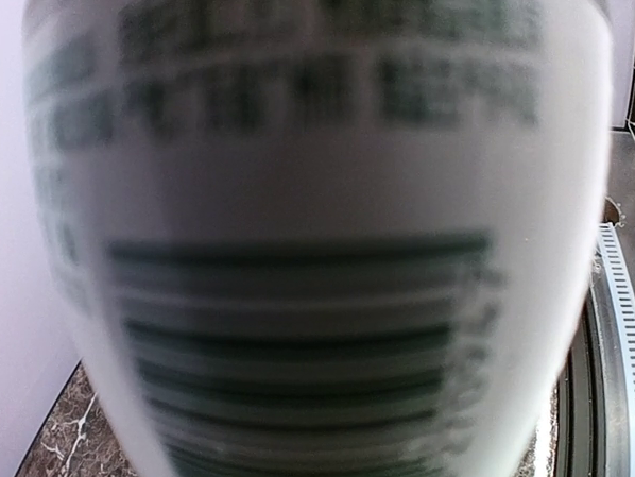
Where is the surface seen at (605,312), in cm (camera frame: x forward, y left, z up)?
(35.6, -36.6, -9.5)

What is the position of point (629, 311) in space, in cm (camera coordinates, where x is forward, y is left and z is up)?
(34.3, -40.2, -9.5)

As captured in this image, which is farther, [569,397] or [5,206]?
[5,206]

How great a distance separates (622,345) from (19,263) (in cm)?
86.1

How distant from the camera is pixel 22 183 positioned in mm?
451

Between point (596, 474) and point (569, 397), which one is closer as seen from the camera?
point (596, 474)

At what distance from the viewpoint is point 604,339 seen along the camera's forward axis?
1.091 ft

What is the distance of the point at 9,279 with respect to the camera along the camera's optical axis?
431 mm

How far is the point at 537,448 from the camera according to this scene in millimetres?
281

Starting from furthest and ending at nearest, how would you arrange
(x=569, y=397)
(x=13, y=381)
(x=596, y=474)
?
1. (x=13, y=381)
2. (x=569, y=397)
3. (x=596, y=474)

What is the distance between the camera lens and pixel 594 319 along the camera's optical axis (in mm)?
357

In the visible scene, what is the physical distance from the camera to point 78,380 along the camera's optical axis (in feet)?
1.618

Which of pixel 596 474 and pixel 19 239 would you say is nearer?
pixel 596 474

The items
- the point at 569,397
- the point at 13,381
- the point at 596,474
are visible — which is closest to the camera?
the point at 596,474

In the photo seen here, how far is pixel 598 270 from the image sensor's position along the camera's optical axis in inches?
15.85

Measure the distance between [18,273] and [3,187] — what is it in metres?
0.139

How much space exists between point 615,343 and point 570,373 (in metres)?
0.075

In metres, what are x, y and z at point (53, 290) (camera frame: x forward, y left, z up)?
(0.508, 0.453, -0.090)

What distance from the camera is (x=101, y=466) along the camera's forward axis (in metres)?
0.371

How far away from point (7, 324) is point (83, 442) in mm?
222

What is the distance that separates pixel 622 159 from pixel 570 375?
503 millimetres

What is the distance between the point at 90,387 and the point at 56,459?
138 millimetres

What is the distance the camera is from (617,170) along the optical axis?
0.526m
